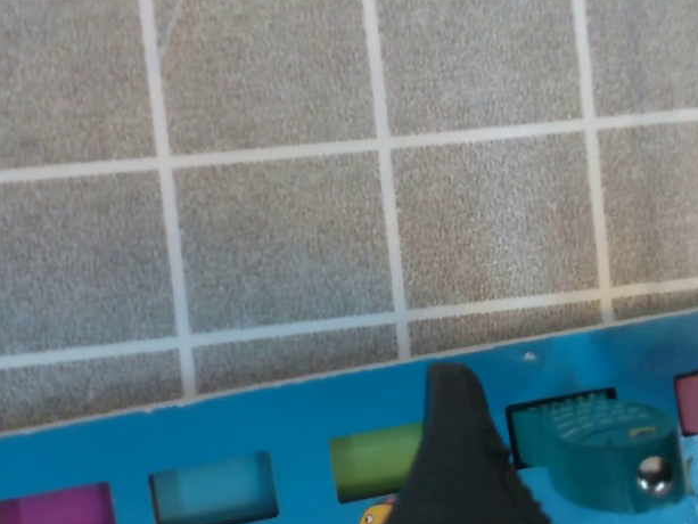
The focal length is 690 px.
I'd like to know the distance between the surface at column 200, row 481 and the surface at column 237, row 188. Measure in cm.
I get 7.0 centimetres.
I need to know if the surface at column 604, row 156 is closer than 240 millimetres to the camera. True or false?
true
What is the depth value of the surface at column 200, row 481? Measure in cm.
About 15.0 centimetres from the camera.
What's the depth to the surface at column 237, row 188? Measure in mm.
Roughly 173 millimetres.
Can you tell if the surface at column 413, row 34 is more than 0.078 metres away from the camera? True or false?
true
